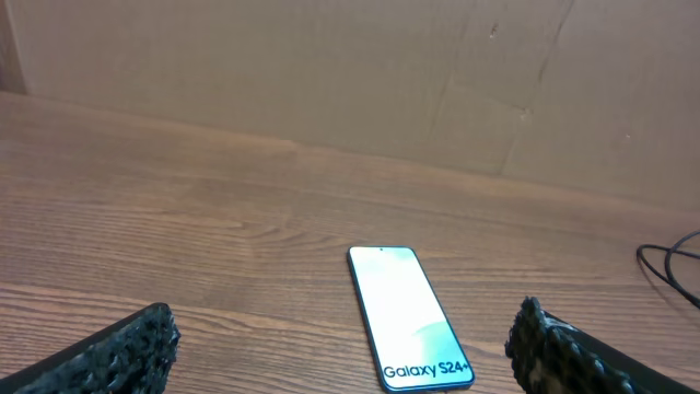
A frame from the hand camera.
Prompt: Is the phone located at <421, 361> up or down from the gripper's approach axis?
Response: Down

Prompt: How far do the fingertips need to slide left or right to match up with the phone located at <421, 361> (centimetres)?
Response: Right by 5.6 centimetres

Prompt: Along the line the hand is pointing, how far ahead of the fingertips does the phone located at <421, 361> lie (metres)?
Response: About 0.121 metres

